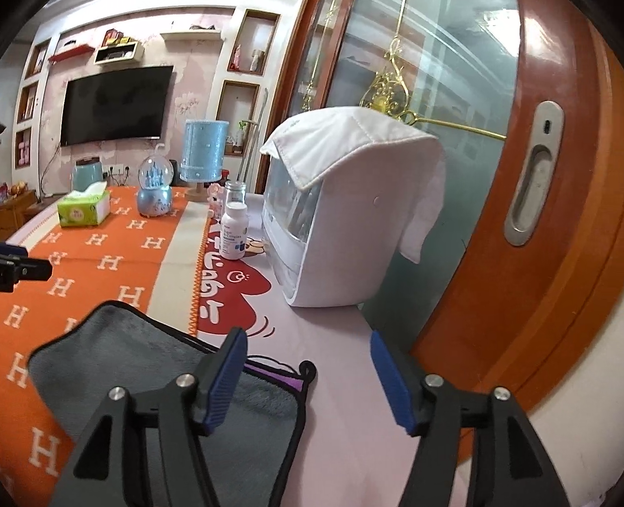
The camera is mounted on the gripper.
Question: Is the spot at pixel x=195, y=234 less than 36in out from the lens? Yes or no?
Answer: yes

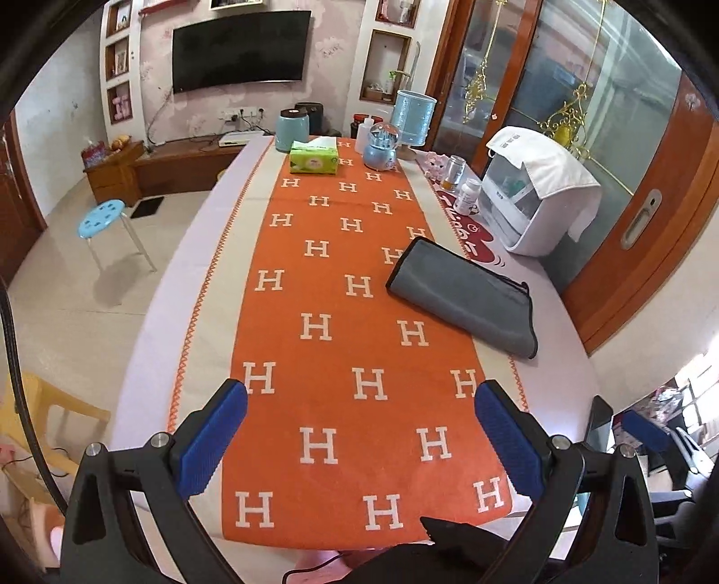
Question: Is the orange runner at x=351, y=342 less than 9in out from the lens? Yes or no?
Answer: no

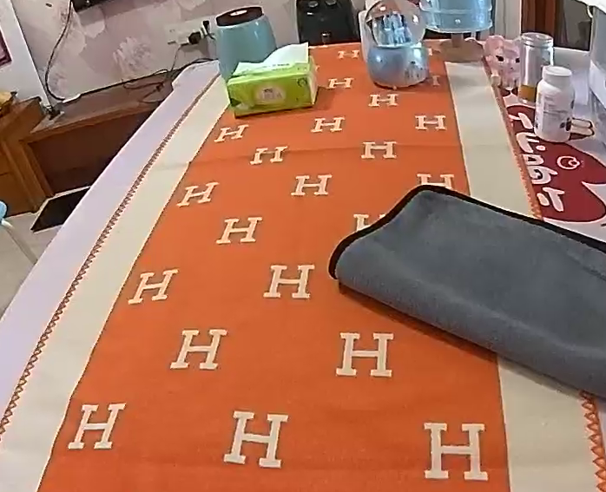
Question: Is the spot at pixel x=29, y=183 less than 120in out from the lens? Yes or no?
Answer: yes

